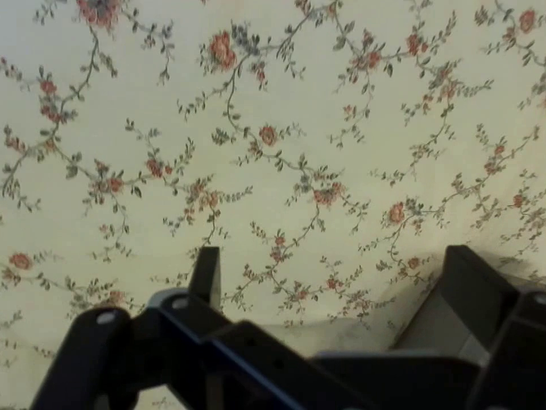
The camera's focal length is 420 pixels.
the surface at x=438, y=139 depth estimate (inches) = 22.1
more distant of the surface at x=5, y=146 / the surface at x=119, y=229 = surface at x=119, y=229
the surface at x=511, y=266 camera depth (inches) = 29.1
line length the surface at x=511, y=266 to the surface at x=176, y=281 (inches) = 22.5
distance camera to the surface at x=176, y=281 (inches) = 22.6
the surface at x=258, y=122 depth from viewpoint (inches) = 19.3
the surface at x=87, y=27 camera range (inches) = 15.2
